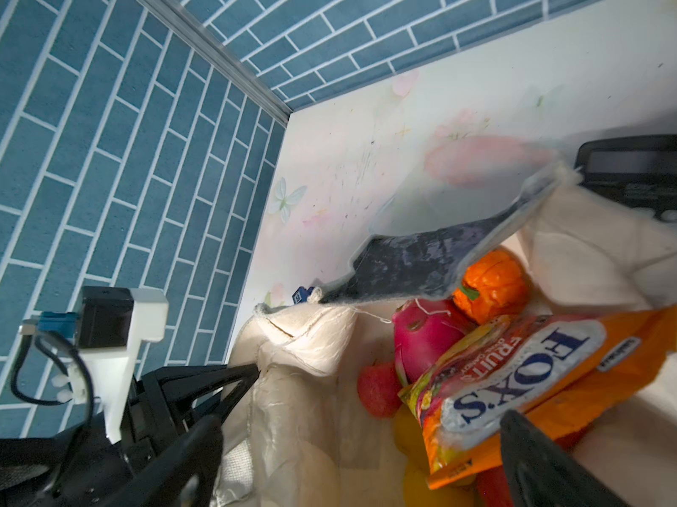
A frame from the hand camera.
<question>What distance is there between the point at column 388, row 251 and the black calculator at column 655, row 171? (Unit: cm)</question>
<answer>Around 25.2 centimetres, point to point.</answer>
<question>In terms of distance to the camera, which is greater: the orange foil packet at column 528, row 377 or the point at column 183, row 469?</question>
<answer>The orange foil packet at column 528, row 377 is farther.</answer>
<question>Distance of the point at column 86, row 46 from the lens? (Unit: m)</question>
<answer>It's 0.490 metres away.</answer>
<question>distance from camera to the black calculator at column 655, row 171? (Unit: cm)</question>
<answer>24.5 centimetres or so.</answer>
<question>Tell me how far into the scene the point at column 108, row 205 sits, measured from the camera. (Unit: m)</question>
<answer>Somewhere near 0.512 metres.</answer>
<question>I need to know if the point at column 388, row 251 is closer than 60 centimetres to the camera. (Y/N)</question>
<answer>Y.</answer>
